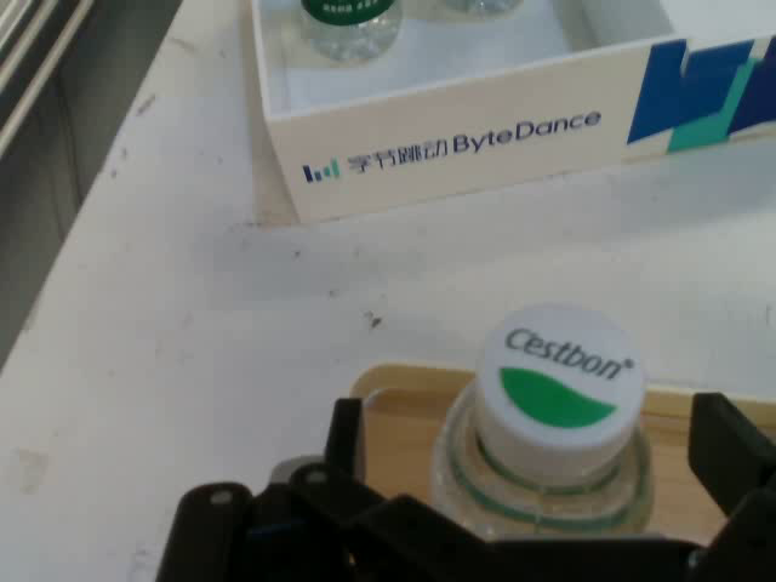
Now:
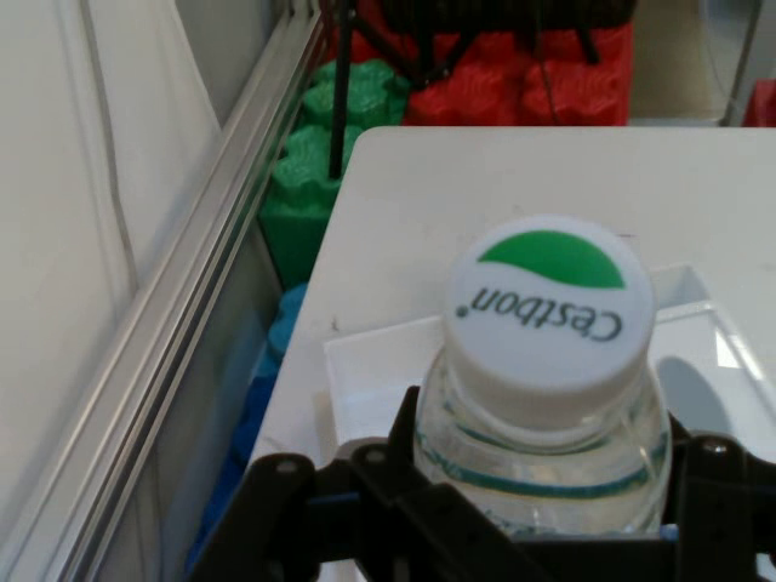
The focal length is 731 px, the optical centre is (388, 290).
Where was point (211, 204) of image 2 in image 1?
out of view
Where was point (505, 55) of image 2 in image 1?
out of view
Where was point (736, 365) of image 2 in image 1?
out of view
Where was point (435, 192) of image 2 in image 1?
out of view
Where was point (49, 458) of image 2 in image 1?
out of view
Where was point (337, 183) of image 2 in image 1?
out of view
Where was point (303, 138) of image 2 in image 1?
out of view
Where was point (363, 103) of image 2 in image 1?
out of view
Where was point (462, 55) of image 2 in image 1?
out of view
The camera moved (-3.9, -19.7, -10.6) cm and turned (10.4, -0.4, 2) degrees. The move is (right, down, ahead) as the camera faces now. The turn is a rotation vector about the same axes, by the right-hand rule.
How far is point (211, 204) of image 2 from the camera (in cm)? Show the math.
Match in image 1: out of view, so can't triangulate
Depth ≈ 84.6 cm
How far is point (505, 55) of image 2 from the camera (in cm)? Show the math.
Match in image 1: out of view, so can't triangulate
Depth ≈ 101.2 cm
